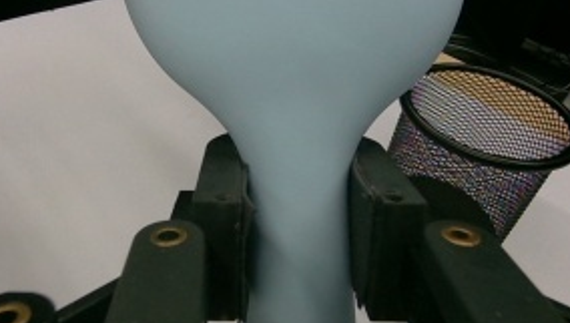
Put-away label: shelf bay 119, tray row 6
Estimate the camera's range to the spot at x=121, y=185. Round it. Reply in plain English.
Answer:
The camera is 29 cm from the spot at x=121, y=185.
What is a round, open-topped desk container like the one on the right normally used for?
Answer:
Holding pens and pencils
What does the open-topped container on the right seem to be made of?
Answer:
Black metal mesh
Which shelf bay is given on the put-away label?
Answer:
Bay 119
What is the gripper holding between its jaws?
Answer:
It is holding a smooth light blue object by its narrow part.
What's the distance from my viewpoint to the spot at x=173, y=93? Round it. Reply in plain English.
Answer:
The camera is 38 cm from the spot at x=173, y=93.
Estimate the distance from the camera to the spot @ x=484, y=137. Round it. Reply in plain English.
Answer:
I'd say 27 cm.
